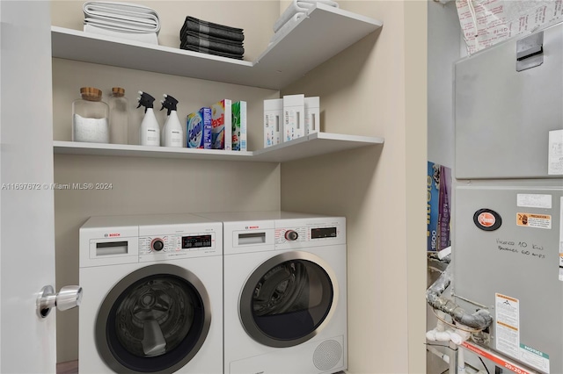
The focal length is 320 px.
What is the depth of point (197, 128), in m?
1.909
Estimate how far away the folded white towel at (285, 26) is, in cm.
153.8
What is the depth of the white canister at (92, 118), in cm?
167.5
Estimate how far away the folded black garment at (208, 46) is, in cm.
187.8
